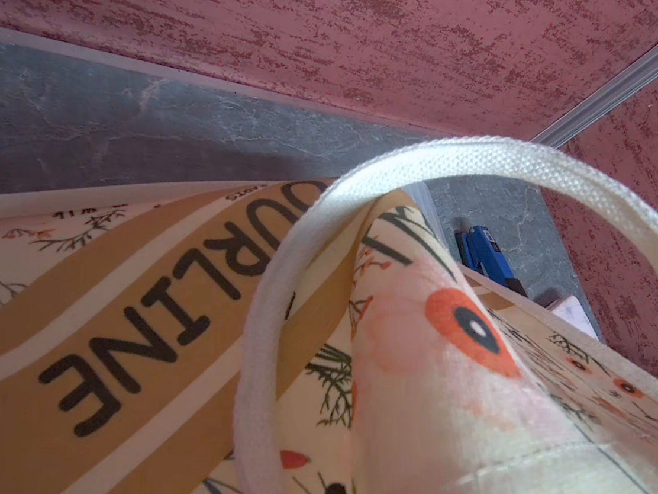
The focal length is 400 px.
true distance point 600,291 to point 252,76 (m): 0.697
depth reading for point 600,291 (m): 0.714
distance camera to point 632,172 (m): 0.674
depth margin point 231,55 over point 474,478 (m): 0.372
